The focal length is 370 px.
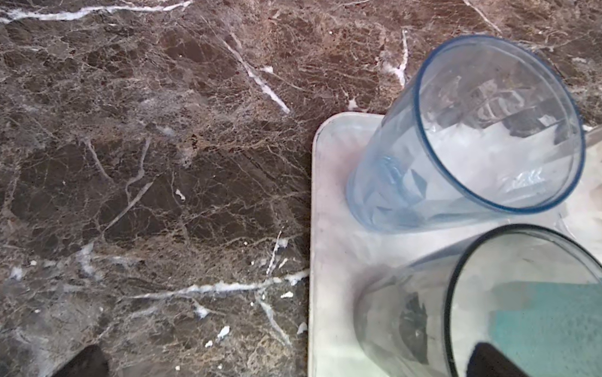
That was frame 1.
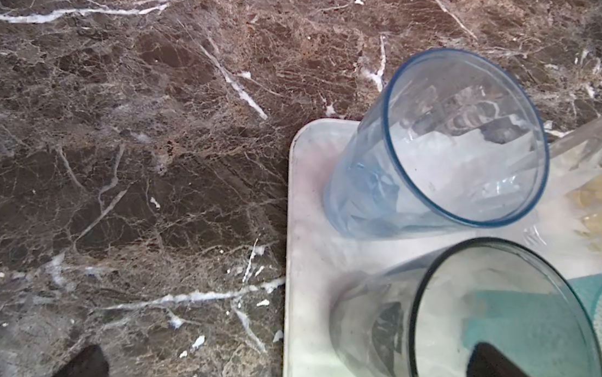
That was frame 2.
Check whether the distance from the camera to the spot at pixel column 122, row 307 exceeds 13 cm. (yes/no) Yes.
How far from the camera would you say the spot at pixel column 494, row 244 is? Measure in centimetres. From where the picture was taken, the spot at pixel column 494, row 244 is about 16.1 cm away.
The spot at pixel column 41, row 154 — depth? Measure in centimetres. Along the camera's viewing axis, the spot at pixel column 41, row 154 is 26.1 cm out.
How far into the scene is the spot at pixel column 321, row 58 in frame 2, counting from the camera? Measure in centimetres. By my estimate, the spot at pixel column 321, row 58 in frame 2 is 33.3 cm from the camera.
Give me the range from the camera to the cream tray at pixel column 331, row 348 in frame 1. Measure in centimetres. The camera's distance to the cream tray at pixel column 331, row 348 in frame 1 comes out to 26.7 cm.
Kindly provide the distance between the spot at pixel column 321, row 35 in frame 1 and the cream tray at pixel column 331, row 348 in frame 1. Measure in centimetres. The distance from the spot at pixel column 321, row 35 in frame 1 to the cream tray at pixel column 331, row 348 in frame 1 is 24.5 cm.
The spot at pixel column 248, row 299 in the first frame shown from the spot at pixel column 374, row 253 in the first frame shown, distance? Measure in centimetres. The distance from the spot at pixel column 248, row 299 in the first frame shown to the spot at pixel column 374, row 253 in the first frame shown is 10.0 cm.
